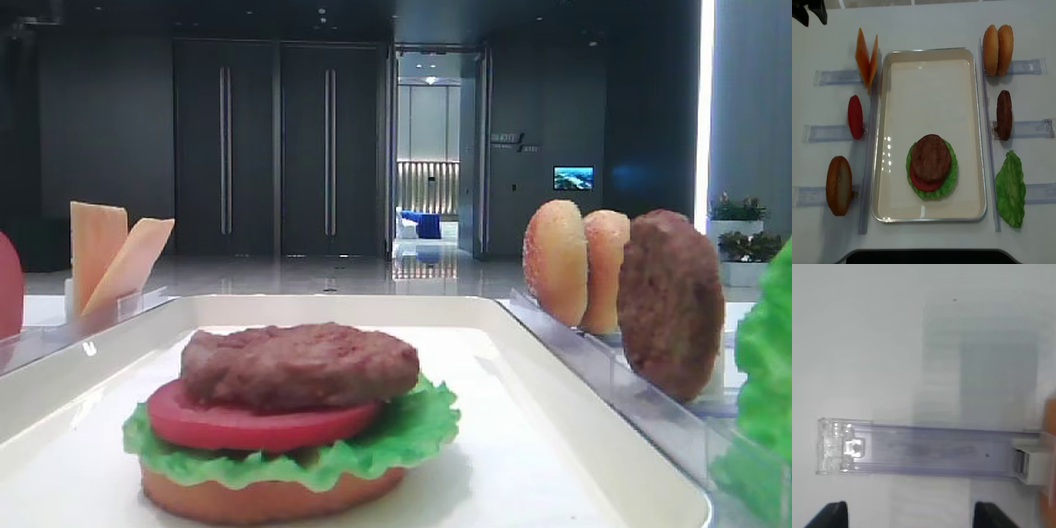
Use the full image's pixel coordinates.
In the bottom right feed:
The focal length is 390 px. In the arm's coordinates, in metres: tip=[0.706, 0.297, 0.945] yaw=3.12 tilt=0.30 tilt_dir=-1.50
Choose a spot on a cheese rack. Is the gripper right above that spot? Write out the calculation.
Cheese rack: at (923, 449)
Spot straight below the gripper: (914, 448)
Gap right in the image ≈ 0.006 m
Gap up in the image ≈ -0.001 m
Image right, in the arm's axes = (cos(yaw), sin(yaw)) = (cos(3.12), sin(3.12)) = (-1.000, 0.022)
Image up, in the arm's axes = (-sin(yaw), cos(yaw)) = (-0.022, -1.000)
Move = gap right × image right + gap up × image up = 0.006 × (-1.000, 0.022) + (-0.001) × (-0.022, -1.000) = (-0.006, 0.001) m
Target = tip + move = (0.706, 0.297) + (-0.006, 0.001) = (0.700, 0.298) m
Length of the move = √((-0.006)² + 0.001²) = 0.006 m
Lined up (within 0.02 m)? 0.006 < 0.02, so yes
